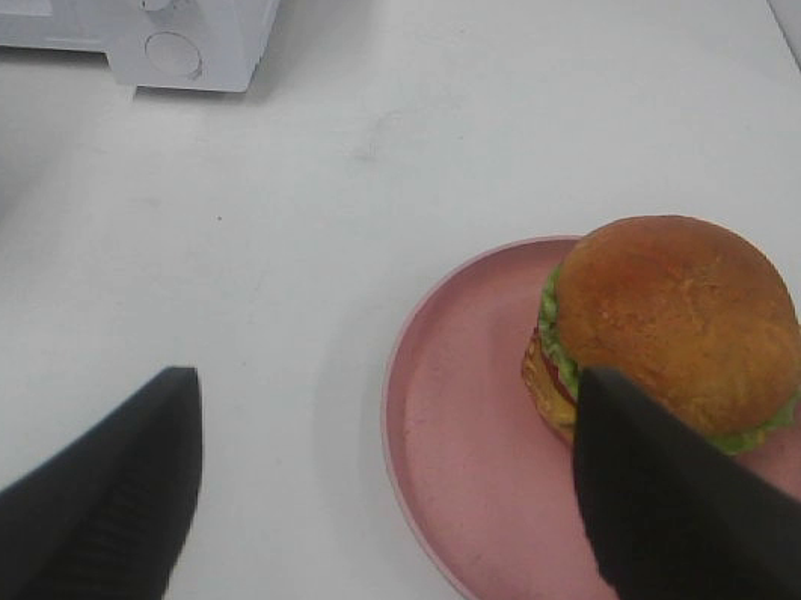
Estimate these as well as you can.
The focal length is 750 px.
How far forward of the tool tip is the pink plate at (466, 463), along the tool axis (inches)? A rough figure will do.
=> Roughly 7 inches.
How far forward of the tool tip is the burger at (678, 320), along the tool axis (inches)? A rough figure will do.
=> Roughly 6 inches.
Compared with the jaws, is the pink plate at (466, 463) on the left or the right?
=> Pretty sure it's right.
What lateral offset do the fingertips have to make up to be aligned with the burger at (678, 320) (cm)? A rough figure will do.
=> 11 centimeters to the right.
